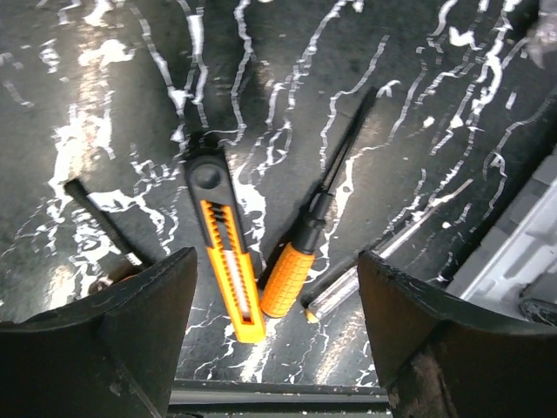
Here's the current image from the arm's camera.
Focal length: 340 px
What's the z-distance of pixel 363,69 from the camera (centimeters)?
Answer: About 18.6 cm
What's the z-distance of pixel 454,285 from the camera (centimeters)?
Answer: About 28.3 cm
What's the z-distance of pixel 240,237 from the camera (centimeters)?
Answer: About 20.4 cm
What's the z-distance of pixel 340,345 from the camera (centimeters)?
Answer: About 30.7 cm
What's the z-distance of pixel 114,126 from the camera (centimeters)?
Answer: About 17.0 cm
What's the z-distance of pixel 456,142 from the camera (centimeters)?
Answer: About 22.5 cm
